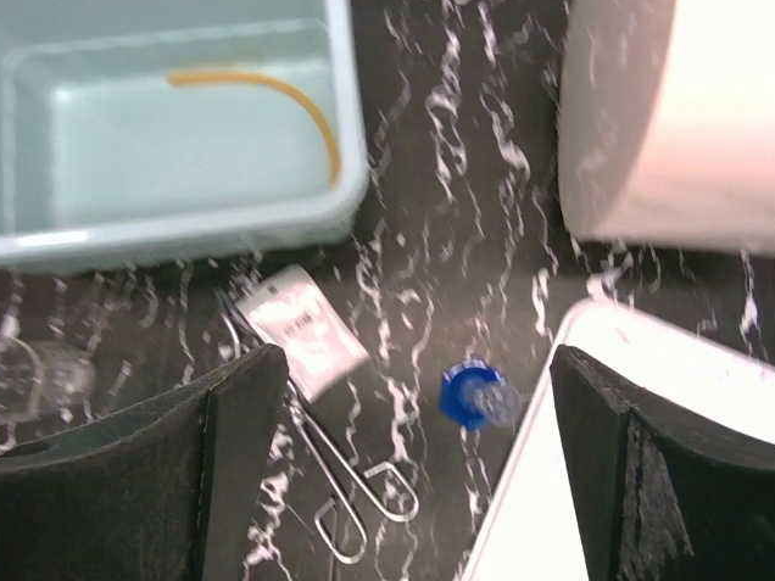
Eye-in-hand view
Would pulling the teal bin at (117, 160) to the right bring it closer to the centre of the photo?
yes
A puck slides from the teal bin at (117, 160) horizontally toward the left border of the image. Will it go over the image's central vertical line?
no
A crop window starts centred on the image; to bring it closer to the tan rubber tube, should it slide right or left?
left
